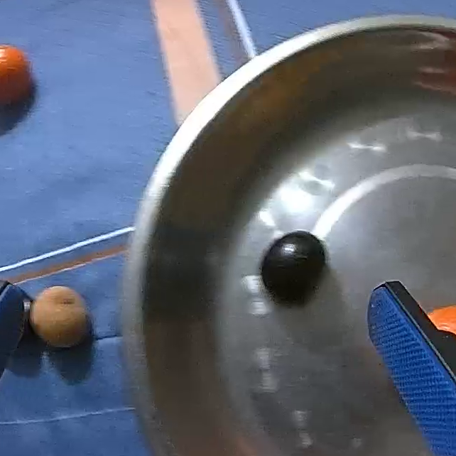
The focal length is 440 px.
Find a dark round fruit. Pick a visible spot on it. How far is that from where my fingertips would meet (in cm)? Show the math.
Where the fingertips would meet: pixel (196, 283), depth ≈ 12.9 cm
Dark round fruit: pixel (295, 260), depth ≈ 14.7 cm
Forward = object depth − fingertip depth = 14.7 − 12.9 = 1.8 cm
Right of the fingertips ≈ 3.5 cm
Down from the fingertips ≈ -0.3 cm
Distance = √(forward² + right² + down²) = √(1.8² + 3.5² + (-0.3)²) = 3.9 cm
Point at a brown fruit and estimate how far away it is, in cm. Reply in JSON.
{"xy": [58, 315], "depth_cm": 16.4}
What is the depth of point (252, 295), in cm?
16.7
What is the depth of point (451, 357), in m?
0.07
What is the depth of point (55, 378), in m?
0.17
